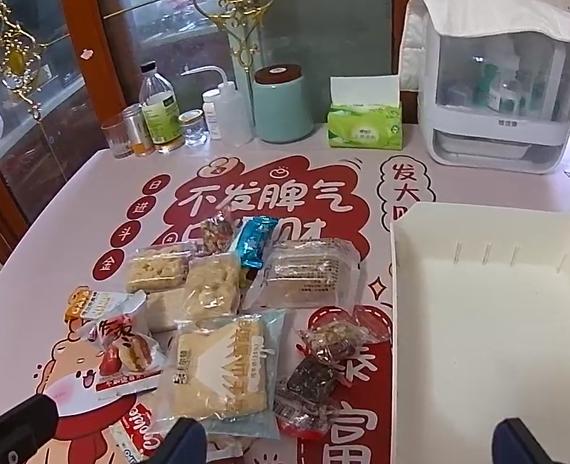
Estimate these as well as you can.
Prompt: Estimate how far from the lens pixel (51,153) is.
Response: 153.8 centimeters

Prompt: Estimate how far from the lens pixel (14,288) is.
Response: 56.7 centimeters

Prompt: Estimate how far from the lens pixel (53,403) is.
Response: 12.6 centimeters

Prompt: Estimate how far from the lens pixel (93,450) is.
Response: 33.3 centimeters

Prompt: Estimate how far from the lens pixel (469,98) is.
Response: 52.4 centimeters

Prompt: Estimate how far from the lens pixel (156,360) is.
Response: 38.2 centimeters

